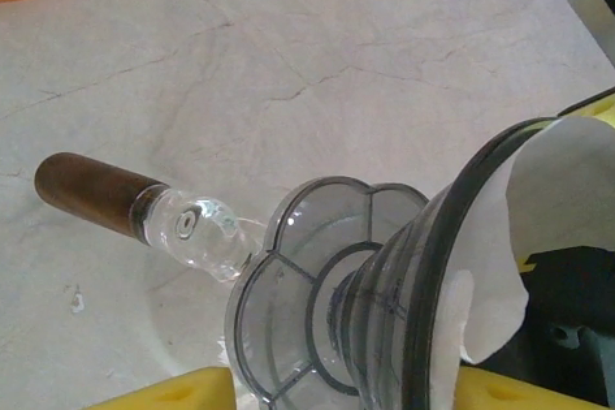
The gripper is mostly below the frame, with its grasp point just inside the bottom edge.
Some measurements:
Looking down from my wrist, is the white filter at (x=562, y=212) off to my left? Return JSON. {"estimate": false}
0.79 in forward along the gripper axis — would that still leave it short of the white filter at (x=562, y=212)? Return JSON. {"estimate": true}
